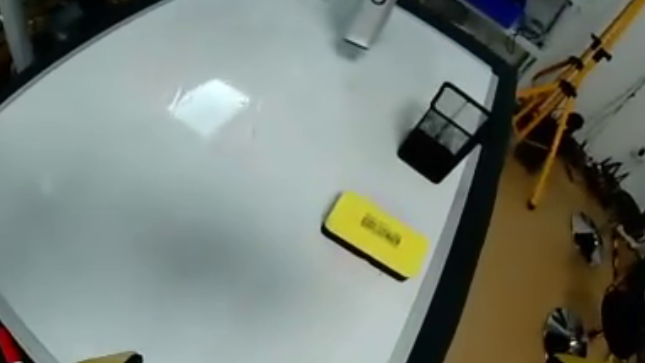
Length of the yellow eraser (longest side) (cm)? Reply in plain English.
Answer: 11.0 centimetres.
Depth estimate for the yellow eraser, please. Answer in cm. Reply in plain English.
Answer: Depth: 36.5 centimetres.
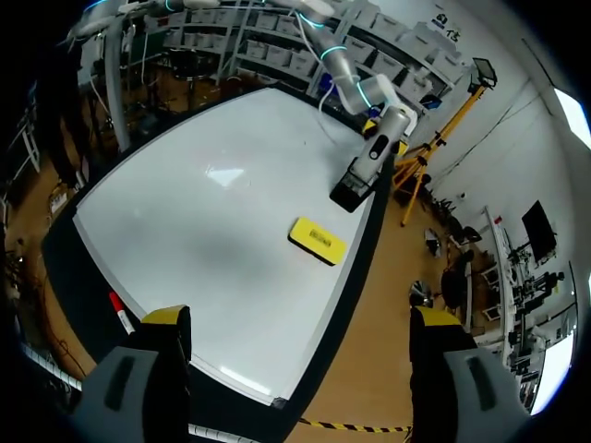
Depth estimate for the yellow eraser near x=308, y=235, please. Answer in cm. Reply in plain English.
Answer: Depth: 36.5 centimetres.
